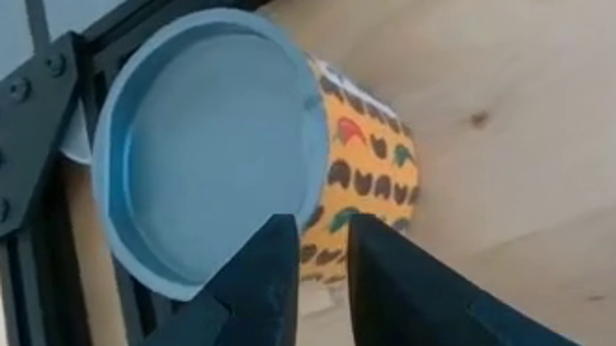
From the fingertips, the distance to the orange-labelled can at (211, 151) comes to 1.6 inches.
